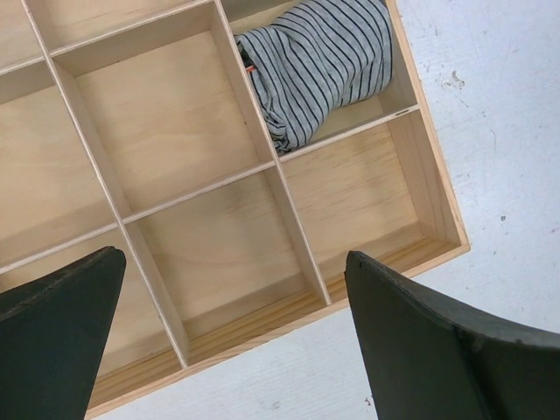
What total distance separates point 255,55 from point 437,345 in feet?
0.714

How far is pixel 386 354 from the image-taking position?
0.350 ft

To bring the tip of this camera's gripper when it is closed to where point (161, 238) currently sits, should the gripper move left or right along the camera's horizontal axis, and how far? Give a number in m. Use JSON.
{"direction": "left", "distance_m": 0.072}

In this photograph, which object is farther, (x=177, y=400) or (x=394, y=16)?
(x=177, y=400)

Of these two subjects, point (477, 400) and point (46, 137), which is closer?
point (477, 400)

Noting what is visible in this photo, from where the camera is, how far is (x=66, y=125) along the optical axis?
26.0cm

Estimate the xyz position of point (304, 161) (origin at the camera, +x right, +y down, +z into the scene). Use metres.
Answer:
(0.019, -0.038, 0.302)

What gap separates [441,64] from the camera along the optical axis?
32.6 centimetres

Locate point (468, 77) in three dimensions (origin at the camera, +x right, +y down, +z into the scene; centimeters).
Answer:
(15.7, -11.1, 33.2)

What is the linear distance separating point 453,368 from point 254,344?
0.205 meters

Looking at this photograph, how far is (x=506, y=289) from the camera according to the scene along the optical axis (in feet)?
1.177

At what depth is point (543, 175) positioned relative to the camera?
0.357 m

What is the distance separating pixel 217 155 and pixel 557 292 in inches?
13.29

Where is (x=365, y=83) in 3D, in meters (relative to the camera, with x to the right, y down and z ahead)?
(0.060, -0.091, 0.278)

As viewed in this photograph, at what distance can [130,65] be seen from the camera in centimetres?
26.6

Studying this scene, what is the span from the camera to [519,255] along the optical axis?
0.359 metres

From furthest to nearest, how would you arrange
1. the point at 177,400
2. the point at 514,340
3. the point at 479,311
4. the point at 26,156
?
the point at 177,400
the point at 26,156
the point at 479,311
the point at 514,340

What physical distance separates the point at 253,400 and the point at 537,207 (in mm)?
303

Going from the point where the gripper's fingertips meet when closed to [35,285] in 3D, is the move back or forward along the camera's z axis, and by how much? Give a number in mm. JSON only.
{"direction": "back", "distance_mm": 52}

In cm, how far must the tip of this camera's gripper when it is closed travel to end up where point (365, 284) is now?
5.2

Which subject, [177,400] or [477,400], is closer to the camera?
[477,400]

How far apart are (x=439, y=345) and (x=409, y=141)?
0.798ft

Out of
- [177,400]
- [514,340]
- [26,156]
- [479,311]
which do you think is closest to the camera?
[514,340]

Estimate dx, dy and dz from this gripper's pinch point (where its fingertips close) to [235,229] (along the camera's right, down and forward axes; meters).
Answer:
(-0.016, -0.003, 0.146)

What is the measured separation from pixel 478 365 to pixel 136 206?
0.254 m

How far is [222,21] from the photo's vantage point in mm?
236

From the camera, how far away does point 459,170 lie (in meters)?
0.338
